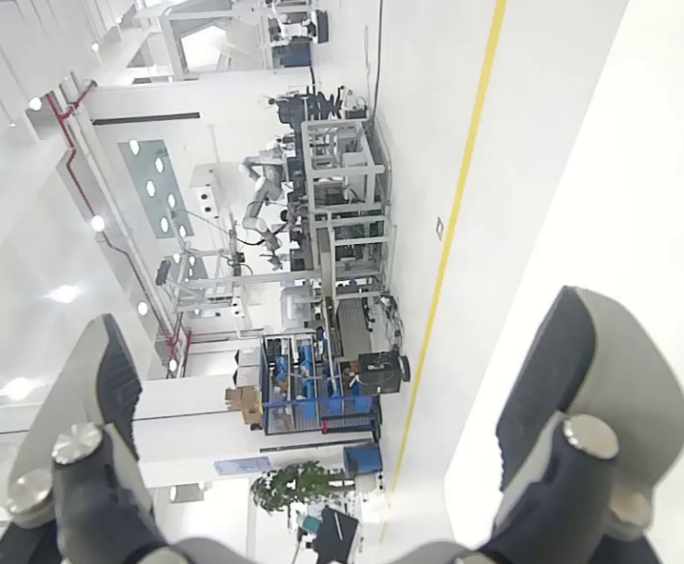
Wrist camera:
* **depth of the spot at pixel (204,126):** 6.19m
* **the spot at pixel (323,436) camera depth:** 5.32m
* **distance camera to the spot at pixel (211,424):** 5.46m
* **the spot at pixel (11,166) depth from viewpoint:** 4.65m
